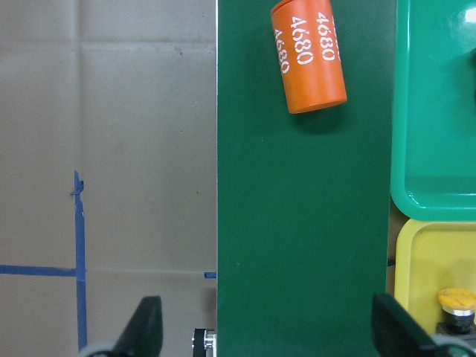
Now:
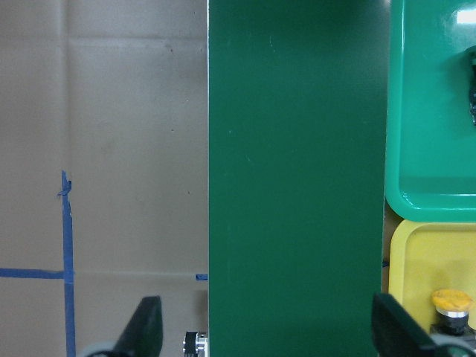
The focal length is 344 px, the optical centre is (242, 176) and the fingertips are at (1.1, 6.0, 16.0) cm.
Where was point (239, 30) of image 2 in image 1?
[248, 32]
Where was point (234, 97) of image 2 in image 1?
[243, 100]
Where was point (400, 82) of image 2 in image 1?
[406, 83]
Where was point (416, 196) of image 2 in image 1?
[422, 195]
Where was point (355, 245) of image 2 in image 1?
[360, 244]
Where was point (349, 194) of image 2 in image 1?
[355, 194]
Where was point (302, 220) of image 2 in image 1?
[308, 221]
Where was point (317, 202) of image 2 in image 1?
[324, 203]
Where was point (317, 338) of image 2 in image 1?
[323, 338]
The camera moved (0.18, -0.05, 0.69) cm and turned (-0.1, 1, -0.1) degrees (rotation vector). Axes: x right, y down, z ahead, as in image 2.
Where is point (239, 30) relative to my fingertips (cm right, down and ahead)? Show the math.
Same point in image 1: (248, 32)
Lens distortion: small
Corrected for the turn = (248, 32) rotated by (0.1, -1, 0.1) degrees = (242, 31)
Disparity in x = 242 - 239 = 3 px, too small to triangulate
Depth ≈ 27.6 cm
Right of the camera = (x - centre x) × depth / focal length = (239 - 242) × 27.6 / 344 = -0.2 cm
Down from the camera = (y - centre y) × depth / focal length = (30 - 176) × 27.6 / 344 = -11.7 cm
Offset = (right, down, depth) - fingertips = (-0.2, -11.7, 27.6) - (1.1, 6.0, 16.0) = (-1.3, -17.7, 11.6) cm
Between the fingers? no
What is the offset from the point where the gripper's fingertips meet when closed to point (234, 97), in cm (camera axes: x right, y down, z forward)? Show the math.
Same point in image 1: (243, 100)
Lens distortion: small
Corrected for the turn = (243, 100) rotated by (0.1, -1, 0.1) degrees = (237, 99)
Disparity in x = 237 - 234 = 3 px, too small to triangulate
Depth ≈ 28.1 cm
Right of the camera = (x - centre x) × depth / focal length = (234 - 242) × 28.1 / 344 = -0.7 cm
Down from the camera = (y - centre y) × depth / focal length = (97 - 176) × 28.1 / 344 = -6.5 cm
Offset = (right, down, depth) - fingertips = (-0.7, -6.5, 28.1) - (1.1, 6.0, 16.0) = (-1.8, -12.5, 12.1) cm
Between the fingers? no
